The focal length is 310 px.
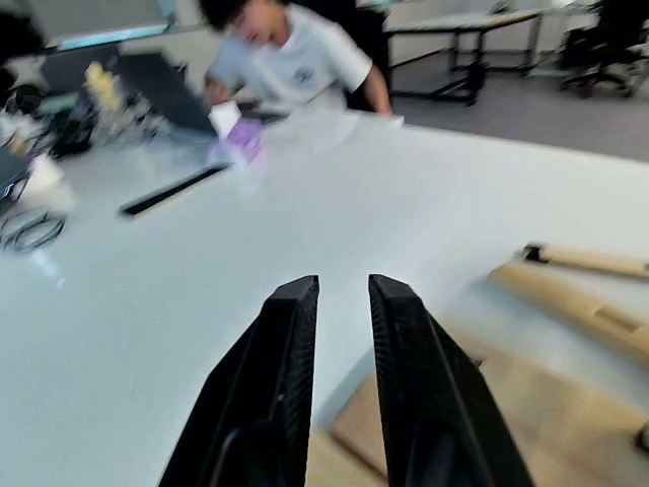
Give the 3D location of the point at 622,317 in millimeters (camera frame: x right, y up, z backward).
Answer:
(250, -47, -265)

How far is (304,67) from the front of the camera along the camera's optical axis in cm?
99.0

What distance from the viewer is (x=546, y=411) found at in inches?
8.39

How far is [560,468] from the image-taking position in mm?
188

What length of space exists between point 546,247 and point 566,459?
0.230 m

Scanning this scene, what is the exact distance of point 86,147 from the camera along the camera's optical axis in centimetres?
85.8

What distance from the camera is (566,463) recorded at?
0.620ft

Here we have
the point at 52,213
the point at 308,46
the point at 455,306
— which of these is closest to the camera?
the point at 455,306

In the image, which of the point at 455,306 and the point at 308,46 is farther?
the point at 308,46

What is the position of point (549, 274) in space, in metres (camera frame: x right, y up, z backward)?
(0.226, -0.012, -0.324)

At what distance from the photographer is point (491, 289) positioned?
1.063 ft

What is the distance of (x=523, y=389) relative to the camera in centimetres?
22.5

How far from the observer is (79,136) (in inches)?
34.00

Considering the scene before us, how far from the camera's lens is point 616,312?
0.269 meters

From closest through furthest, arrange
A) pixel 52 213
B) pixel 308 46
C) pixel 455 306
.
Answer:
pixel 455 306 → pixel 52 213 → pixel 308 46

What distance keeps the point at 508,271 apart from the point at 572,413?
5.68 inches

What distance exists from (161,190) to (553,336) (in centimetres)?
67.3

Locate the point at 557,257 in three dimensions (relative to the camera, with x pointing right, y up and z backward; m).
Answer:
(0.238, 0.006, -0.329)

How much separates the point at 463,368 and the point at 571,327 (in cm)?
28.6

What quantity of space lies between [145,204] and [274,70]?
697mm

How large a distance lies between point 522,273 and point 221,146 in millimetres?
614
